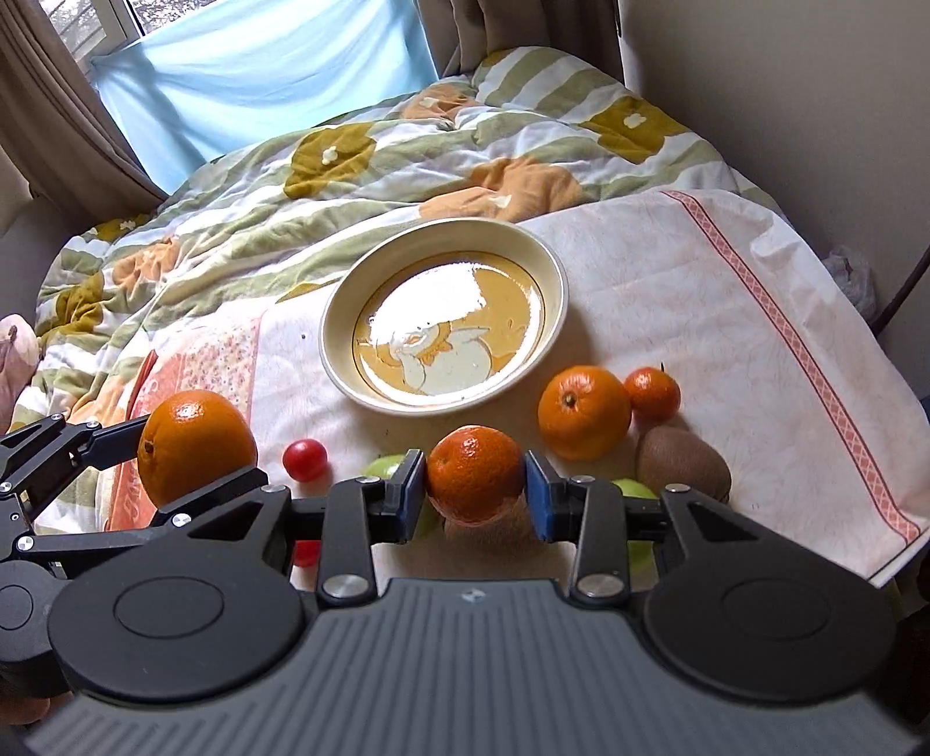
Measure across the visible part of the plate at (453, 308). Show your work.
True size ≈ 19.9 cm
Edges: (330, 376), (556, 257)
Size in the image = √((556 - 330)² + (376 - 257)²) = 255 px
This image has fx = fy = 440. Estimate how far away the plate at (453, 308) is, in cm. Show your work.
Depth = focal length × true size / size in the image = 440 × 19.9 / 255 = 34.3 cm
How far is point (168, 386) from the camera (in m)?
0.405
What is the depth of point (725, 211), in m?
0.363
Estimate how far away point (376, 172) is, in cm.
84.3
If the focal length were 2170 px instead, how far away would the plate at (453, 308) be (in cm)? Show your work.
Depth = focal length × true size / size in the image = 2170 × 19.9 / 255 = 169.3 cm
